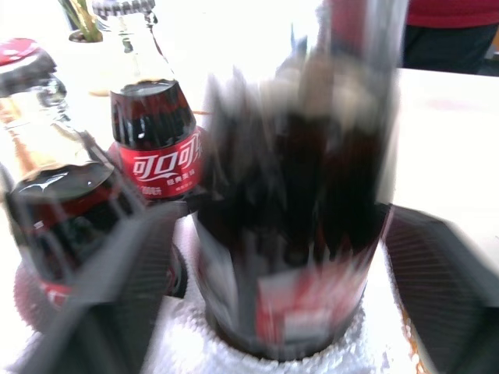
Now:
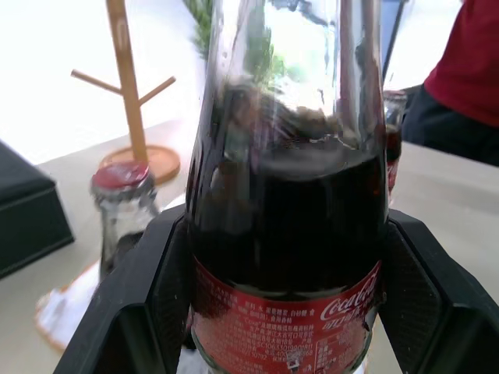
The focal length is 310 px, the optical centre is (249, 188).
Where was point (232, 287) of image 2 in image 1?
moved
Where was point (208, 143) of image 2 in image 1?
moved
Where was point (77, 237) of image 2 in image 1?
out of view
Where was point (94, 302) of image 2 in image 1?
on the gripper
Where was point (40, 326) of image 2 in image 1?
out of view
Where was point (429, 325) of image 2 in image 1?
on the gripper
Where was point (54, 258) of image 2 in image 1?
out of view
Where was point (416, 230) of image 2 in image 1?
on the gripper
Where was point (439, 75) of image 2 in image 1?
out of view
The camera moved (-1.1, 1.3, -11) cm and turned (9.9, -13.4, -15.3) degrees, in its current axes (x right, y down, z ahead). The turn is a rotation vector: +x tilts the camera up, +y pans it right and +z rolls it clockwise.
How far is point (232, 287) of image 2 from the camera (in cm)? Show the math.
In image 1: it moved, so can't triangulate
Estimated depth: about 6.8 cm
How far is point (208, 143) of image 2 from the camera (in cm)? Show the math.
In image 1: it moved, so can't triangulate
Estimated depth: about 6.9 cm
